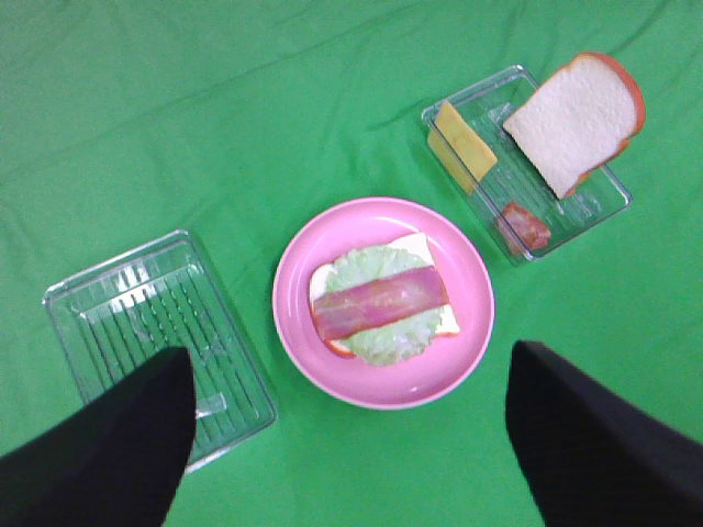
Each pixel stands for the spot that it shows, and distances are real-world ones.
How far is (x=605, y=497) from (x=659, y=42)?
763 millimetres

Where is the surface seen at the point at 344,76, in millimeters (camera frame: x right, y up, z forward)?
(-6, 191, 634)

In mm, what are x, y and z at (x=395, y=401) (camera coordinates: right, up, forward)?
(42, -145, 487)

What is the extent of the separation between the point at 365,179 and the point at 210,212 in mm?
167

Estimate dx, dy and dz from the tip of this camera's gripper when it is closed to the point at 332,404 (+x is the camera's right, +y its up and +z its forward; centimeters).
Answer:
(-1.6, -12.1, 38.2)

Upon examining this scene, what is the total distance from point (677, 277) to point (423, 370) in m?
0.298

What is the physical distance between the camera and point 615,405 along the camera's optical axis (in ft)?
0.295

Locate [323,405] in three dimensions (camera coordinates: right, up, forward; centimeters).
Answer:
(-2.4, -15.4, 50.2)

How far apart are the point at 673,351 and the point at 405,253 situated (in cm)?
29.0

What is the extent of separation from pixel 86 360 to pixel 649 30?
0.756 m

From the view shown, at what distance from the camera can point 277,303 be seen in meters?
0.504

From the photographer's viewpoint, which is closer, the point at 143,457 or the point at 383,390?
the point at 143,457

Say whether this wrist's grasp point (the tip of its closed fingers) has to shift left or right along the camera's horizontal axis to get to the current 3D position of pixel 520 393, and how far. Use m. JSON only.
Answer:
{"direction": "right", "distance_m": 0.036}

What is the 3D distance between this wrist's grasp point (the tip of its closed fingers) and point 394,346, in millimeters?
391

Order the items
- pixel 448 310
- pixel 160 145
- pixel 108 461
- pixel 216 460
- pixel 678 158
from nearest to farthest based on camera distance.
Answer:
pixel 108 461, pixel 216 460, pixel 448 310, pixel 160 145, pixel 678 158

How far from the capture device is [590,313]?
1.829 feet

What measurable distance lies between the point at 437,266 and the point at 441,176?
110 millimetres

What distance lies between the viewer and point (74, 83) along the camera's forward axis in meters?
0.601

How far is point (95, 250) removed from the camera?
1.757ft

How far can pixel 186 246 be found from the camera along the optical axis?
1.773 feet

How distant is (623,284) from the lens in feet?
1.874

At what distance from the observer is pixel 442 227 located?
0.544 m

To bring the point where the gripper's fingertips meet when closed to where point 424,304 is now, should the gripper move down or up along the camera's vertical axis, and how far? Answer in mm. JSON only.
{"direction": "down", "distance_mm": 30}

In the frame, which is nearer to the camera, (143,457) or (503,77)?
(143,457)

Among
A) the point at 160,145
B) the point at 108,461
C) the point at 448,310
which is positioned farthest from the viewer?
the point at 160,145

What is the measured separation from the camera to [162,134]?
1.928 ft

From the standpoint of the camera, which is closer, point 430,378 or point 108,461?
point 108,461
